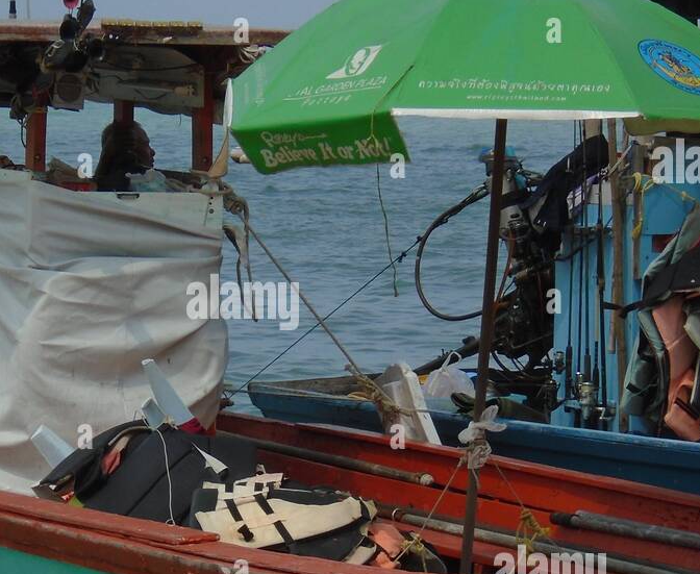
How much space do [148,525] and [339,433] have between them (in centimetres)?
208

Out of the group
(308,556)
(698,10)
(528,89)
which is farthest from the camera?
(698,10)

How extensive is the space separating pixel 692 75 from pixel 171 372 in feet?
9.59

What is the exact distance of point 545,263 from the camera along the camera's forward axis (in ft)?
30.9

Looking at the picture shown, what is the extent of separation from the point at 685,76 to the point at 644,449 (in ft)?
9.33

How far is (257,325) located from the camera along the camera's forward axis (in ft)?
56.4

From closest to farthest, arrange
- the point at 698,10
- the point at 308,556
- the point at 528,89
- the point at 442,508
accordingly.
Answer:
the point at 528,89 < the point at 308,556 < the point at 442,508 < the point at 698,10

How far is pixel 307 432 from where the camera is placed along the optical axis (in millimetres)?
8084

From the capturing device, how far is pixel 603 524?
6.68m

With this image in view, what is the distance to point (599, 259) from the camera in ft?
28.5

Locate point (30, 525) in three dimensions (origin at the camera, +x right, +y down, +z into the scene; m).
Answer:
(-1.21, 0.90, 6.21)

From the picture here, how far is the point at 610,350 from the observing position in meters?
8.85

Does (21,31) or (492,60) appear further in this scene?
(21,31)

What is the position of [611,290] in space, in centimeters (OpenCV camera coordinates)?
(135, 2, 872)

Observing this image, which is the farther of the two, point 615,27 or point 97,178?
point 97,178

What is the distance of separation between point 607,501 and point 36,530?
2.36m

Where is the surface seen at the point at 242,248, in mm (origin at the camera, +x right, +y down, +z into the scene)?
(-486, -174, 7501)

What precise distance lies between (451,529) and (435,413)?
7.19 feet

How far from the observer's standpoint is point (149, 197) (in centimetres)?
722

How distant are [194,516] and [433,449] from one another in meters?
1.61

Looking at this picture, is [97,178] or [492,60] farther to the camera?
[97,178]

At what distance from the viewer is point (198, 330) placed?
7287mm

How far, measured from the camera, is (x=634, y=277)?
28.0 feet
